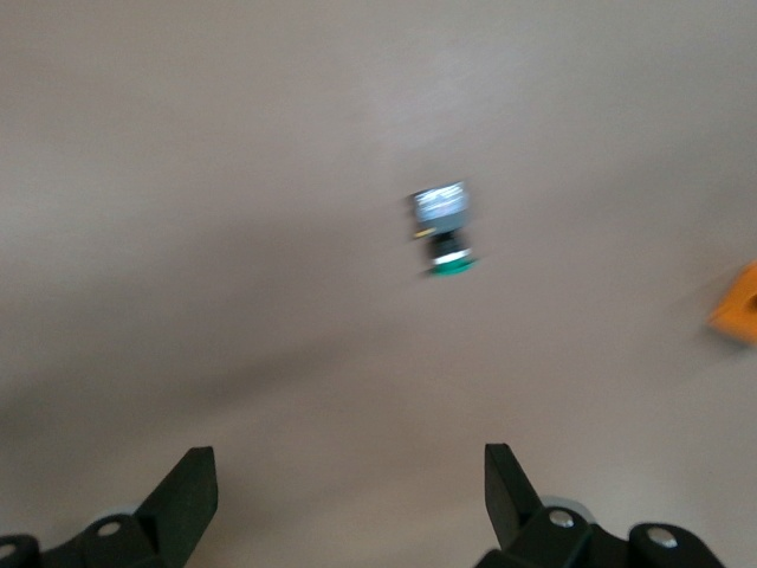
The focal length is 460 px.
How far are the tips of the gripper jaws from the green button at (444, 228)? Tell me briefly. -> Roughly 27.3 centimetres.
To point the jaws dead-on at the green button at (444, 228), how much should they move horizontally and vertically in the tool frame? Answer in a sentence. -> You'd move 6.9 centimetres to the right and 8.1 centimetres up.
